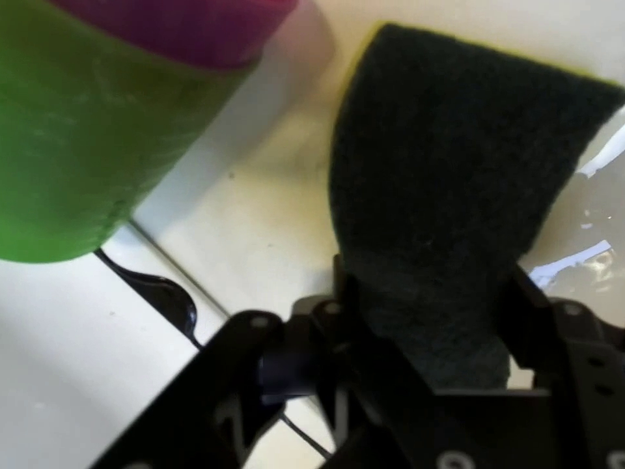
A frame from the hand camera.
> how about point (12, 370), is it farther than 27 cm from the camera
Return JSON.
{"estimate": false}
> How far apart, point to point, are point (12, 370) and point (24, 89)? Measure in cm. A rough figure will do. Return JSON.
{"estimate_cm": 16}
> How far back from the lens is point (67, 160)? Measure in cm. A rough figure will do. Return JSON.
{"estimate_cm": 11}
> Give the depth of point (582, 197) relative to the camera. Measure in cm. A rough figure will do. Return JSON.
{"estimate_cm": 15}
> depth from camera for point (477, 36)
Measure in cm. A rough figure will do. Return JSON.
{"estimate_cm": 14}
